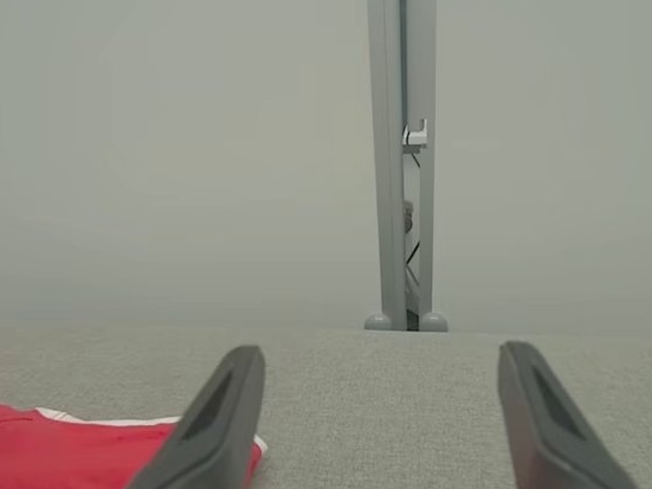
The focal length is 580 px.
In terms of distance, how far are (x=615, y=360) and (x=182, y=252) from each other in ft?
1.916

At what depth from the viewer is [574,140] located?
2.250 feet

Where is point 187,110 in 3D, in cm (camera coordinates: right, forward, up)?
(-17.0, 75.8, 16.3)

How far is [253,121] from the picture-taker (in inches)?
29.52

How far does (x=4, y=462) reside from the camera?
280 mm

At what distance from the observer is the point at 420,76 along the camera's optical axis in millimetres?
702

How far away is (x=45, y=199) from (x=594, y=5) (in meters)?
0.727

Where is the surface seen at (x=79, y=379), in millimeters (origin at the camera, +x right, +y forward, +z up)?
(-188, 452, -104)

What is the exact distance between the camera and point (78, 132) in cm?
79.3

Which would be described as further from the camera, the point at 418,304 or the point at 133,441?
the point at 418,304

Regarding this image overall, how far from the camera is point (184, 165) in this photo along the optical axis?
78.3cm

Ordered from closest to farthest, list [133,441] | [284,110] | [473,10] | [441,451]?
[133,441]
[441,451]
[473,10]
[284,110]

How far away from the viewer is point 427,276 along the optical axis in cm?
78.7

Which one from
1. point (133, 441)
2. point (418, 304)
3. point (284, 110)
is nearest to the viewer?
point (133, 441)

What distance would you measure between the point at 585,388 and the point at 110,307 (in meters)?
0.696

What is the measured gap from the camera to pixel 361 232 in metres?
0.777

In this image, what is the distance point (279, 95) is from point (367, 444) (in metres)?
0.495

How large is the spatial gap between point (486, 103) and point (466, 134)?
0.136 feet

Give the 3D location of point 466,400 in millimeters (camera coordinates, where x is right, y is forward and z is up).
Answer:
(96, 387, -107)

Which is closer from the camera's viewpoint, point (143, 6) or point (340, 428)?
point (340, 428)

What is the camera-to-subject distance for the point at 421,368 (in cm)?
43.6

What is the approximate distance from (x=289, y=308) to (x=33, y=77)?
431 millimetres
